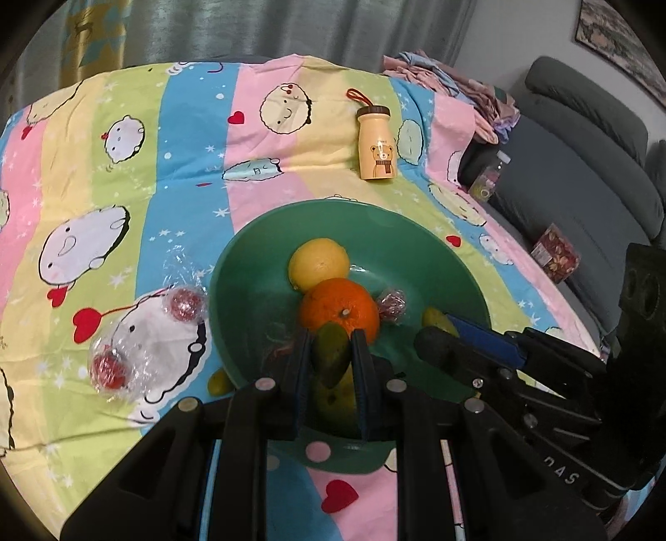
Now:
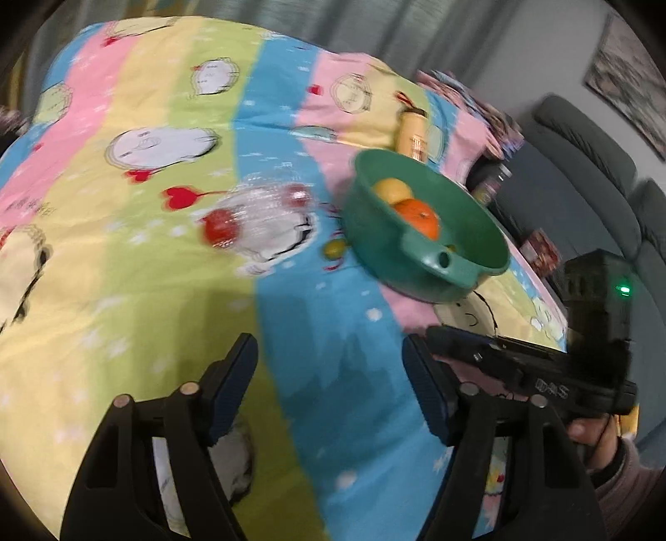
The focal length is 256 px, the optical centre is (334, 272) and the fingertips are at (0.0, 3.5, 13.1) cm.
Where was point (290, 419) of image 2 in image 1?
out of view
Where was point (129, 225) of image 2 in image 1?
[51, 366]
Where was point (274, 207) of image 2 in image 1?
[165, 324]
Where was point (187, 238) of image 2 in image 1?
[89, 380]
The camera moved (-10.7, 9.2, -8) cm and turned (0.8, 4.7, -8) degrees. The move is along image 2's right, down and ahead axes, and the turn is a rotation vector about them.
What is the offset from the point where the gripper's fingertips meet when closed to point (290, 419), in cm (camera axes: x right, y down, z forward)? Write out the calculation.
Match in image 1: out of view, so can't triangulate
Depth ≈ 13.3 cm
Right of the camera ≈ -2.6 cm
Down from the camera ≈ 8.8 cm
Offset = (right, down, depth) - fingertips = (-2.6, 8.8, 13.3) - (0.0, 3.5, 13.1) = (-2.6, 5.3, 0.2) cm
Is that point where the fingertips would close? no
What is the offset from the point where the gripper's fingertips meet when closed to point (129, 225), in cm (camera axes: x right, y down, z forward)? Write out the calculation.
Match in image 1: (51, 366)
Lens distortion: too large to triangulate
Depth ≈ 16.8 cm
Right of the camera ≈ -17.9 cm
Down from the camera ≈ -4.1 cm
Offset = (right, down, depth) - fingertips = (-17.9, -4.1, 16.8) - (0.0, 3.5, 13.1) = (-17.9, -7.6, 3.7) cm
Is that point where the fingertips would close? no
